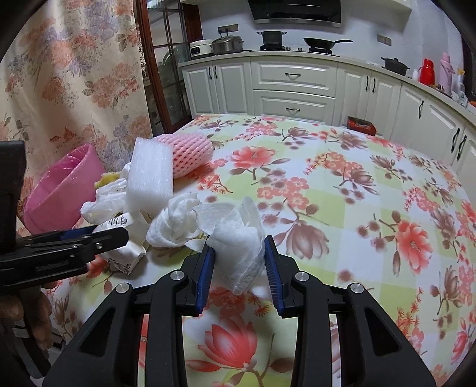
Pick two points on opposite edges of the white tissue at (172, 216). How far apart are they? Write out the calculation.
Real size ≈ 5.0 cm
Edge pixels: (172, 197), (173, 247)
Size in the image = √((173 − 172)² + (247 − 197)²) = 50 px
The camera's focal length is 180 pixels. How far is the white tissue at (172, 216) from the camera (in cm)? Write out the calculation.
Distance = focal length × real size ÷ size in the image = 180 × 5.0 ÷ 50 = 18.0 cm
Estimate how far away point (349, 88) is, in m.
1.09
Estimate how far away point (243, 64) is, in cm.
131.0
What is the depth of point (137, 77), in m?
0.49
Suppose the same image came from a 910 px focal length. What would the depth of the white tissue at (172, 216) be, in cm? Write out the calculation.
Distance = focal length × real size ÷ size in the image = 910 × 5.0 ÷ 50 = 91.0 cm
